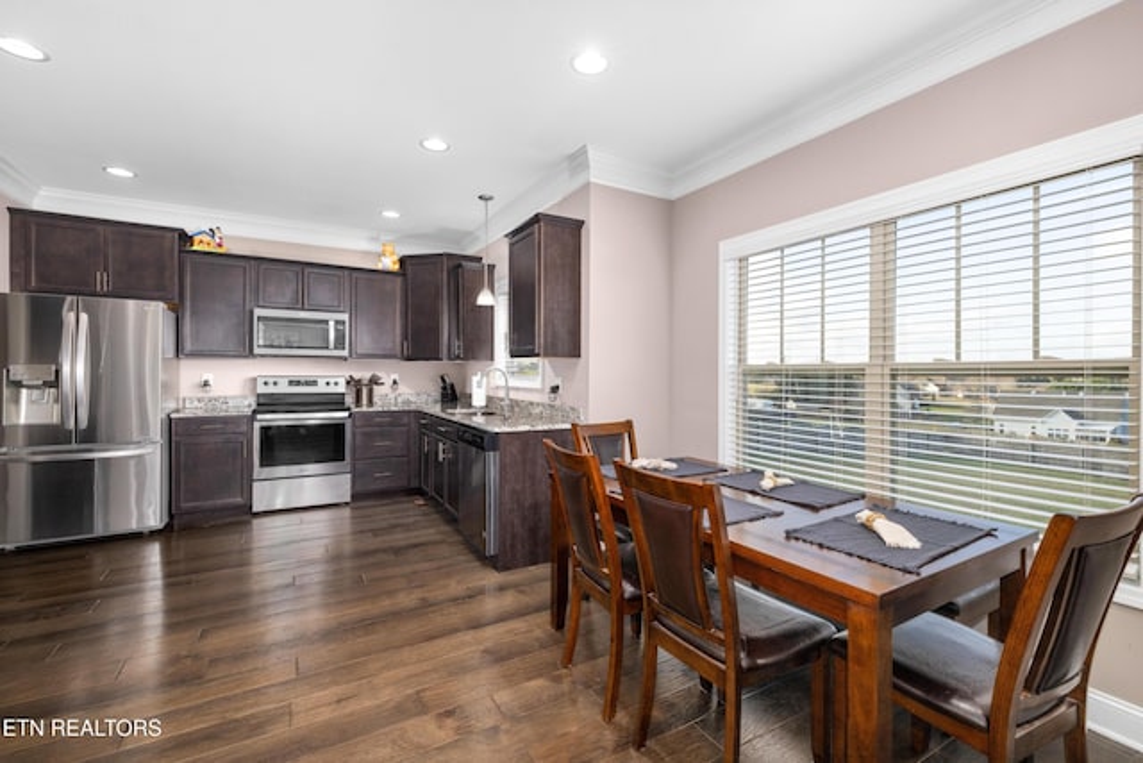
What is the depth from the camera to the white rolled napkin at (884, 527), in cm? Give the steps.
Opposite edges: (862, 510), (912, 549)
Actual size across the view ≈ 19.7 cm
Size in the image = sqrt((912 - 862)^2 + (549 - 510)^2) = 63 px
Focal length ≈ 510 px
Distance = focal length * actual size / size in the image = 510 * 19.7 / 63 = 159.5 cm
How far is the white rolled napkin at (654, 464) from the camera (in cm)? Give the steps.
Opposite edges: (630, 463), (678, 465)
Actual size across the view ≈ 24.7 cm
Size in the image = sqrt((678 - 630)^2 + (465 - 463)^2) = 48 px
Distance = focal length * actual size / size in the image = 510 * 24.7 / 48 = 262.4 cm
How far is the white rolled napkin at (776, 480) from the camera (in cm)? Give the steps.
Opposite edges: (759, 483), (794, 481)
Actual size across the view ≈ 16.0 cm
Size in the image = sqrt((794 - 759)^2 + (483 - 481)^2) = 35 px
Distance = focal length * actual size / size in the image = 510 * 16.0 / 35 = 233.1 cm
